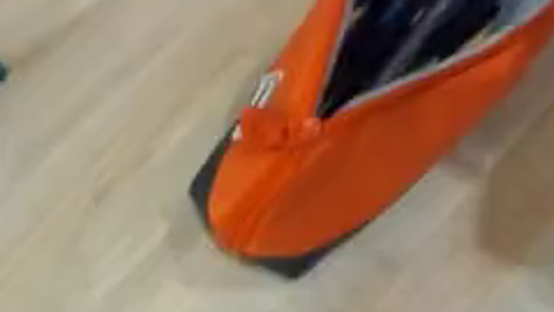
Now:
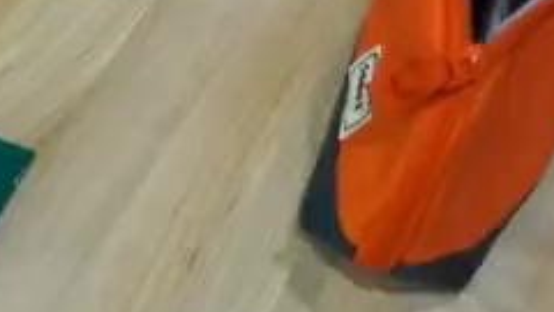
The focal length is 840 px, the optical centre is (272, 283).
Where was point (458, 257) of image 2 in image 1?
[284, 259]
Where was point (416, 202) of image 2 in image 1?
[252, 217]
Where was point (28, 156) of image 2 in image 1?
[3, 72]
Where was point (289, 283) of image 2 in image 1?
[168, 234]
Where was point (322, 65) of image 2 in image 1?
[261, 56]
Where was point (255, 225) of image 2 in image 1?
[159, 180]
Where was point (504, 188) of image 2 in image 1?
[336, 219]
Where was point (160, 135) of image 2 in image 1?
[110, 82]
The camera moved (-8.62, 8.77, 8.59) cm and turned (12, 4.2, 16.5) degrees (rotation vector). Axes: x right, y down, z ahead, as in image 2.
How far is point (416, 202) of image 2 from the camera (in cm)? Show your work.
In image 1: (252, 217)
Lens distortion: small
Without the rotation = (252, 217) rotated by (-12, -4.2, -16.5) degrees = (198, 409)
Shift in x = 198 - 416 = -218 px
Pixels from centre = 198 - 272 = -74 px
Depth = (focal length * move right - pixels from centre * move ahead) / shift = (840 * (-8.62) - (-74) * 8.59) / (-218) = (-7240.8 - (-635.66)) / (-218) = -6605.14 / (-218) = 30.3 cm
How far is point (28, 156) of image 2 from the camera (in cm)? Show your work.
In image 1: (3, 72)
Lens distortion: small
Without the rotation = (3, 72) rotated by (-12, -4.2, -16.5) degrees = (-84, 340)
Shift in y = 340 - 156 = 184 px
Pixels from centre = 340 - 283 = 57 px
Depth = (focal length * move down - pixels from centre * move ahead) / shift = (840 * 8.77 - 57 * 8.59) / 184 = (7366.8 - 489.63) / 184 = 6877.17 / 184 = 37.4 cm
